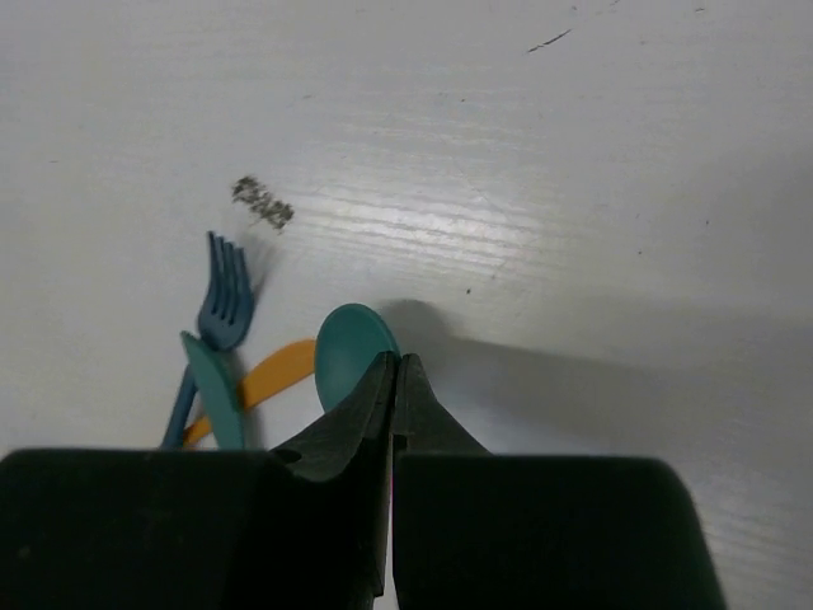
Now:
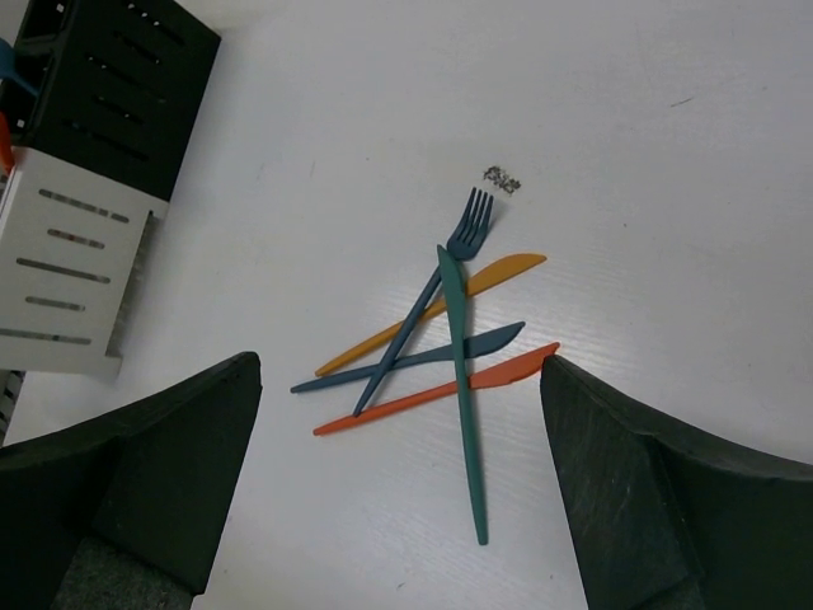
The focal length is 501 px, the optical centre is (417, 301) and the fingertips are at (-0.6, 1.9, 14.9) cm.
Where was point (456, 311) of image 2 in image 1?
[228, 434]
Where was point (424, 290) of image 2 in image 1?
[176, 407]
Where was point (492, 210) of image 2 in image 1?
[250, 266]
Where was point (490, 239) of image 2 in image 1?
[262, 311]
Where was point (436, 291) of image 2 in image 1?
[194, 406]
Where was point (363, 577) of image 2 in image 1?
out of view
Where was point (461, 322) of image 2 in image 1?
[239, 447]
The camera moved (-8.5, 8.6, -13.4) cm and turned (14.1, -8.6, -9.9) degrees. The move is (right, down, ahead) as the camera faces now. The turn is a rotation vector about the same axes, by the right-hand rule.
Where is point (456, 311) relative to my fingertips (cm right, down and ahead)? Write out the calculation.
Match in image 1: (228, 434)
Lens distortion: small
Corrected for the turn = (228, 434) rotated by (-14.1, 8.6, 9.9) degrees = (265, 536)
Shift in y = 536 - 311 = 225 px
Pixels from centre = 536 - 301 = 235 px
Depth = (focal length * move down - pixels from centre * move ahead) / shift = (501 * 8.6 - 235 * (-13.4)) / 225 = (4308.6 - (-3149)) / 225 = 7457.6 / 225 = 33.1 cm
Right of the camera = (x - centre x) * depth / focal length = (456 - 417) * 33.1 / 501 = 2.6 cm
Down from the camera = (y - centre y) * depth / focal length = (311 - 301) * 33.1 / 501 = 0.7 cm
From the fingertips = (right, down, depth) - fingertips = (2.6, 0.7, 33.1) - (-0.6, 1.9, 14.9) = (3.2, -1.2, 18.2) cm
Would the fingertips close on that exact spot? no
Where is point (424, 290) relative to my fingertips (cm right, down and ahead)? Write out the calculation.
Match in image 1: (176, 407)
Lens distortion: small
Corrected for the turn = (176, 407) rotated by (-14.1, 8.6, 9.9) degrees = (224, 495)
Shift in y = 495 - 290 = 205 px
Pixels from centre = 495 - 301 = 194 px
Depth = (focal length * move down - pixels from centre * move ahead) / shift = (501 * 8.6 - 194 * (-13.4)) / 205 = (4308.6 - (-2599.6)) / 205 = 6908.2 / 205 = 33.7 cm
Right of the camera = (x - centre x) * depth / focal length = (424 - 417) * 33.7 / 501 = 0.5 cm
Down from the camera = (y - centre y) * depth / focal length = (290 - 301) * 33.7 / 501 = -0.7 cm
From the fingertips = (right, down, depth) - fingertips = (0.5, -0.7, 33.7) - (-0.6, 1.9, 14.9) = (1.1, -2.6, 18.8) cm
Would the fingertips close on that exact spot? no
